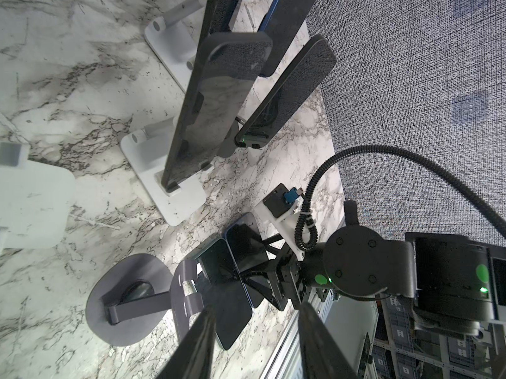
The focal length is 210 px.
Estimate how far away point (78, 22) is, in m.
0.209
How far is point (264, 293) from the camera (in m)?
0.312
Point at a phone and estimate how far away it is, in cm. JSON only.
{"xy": [231, 57], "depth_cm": 12.9}
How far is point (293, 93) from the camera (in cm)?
26.6
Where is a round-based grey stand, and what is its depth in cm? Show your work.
Position in the image: (140, 270)
Opposite edges: (103, 276), (158, 323)
Span in pixels = √((158 − 103)² + (323 − 276)²) = 72 px
Physical span ≈ 8.1 cm
Depth = focal length × physical span ÷ span in pixels = 210 × 8.1 ÷ 72 = 23.6 cm
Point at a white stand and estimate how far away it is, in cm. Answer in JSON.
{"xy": [145, 145], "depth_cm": 24.1}
